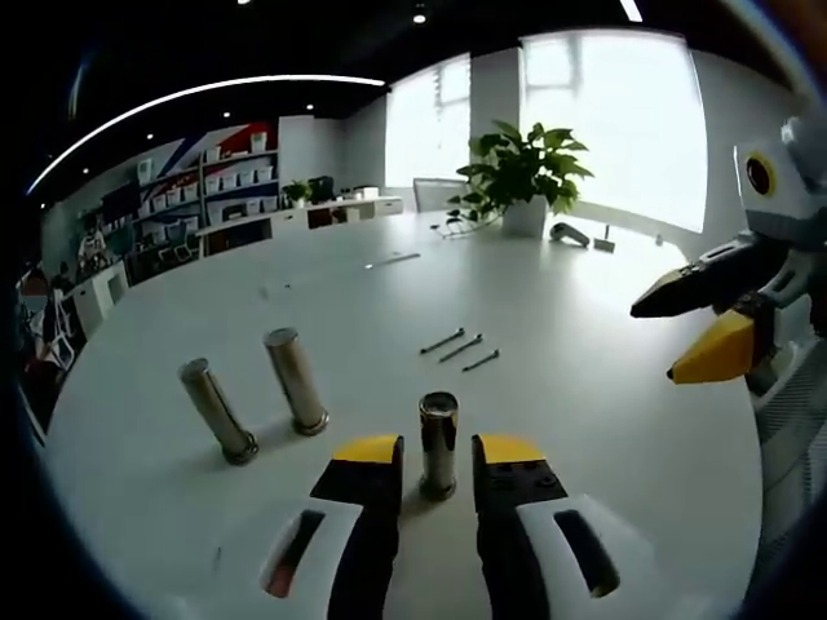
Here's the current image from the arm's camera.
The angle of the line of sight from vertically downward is 64 degrees.
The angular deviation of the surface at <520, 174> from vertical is 27 degrees.
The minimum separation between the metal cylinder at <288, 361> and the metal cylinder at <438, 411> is 7.2 cm.
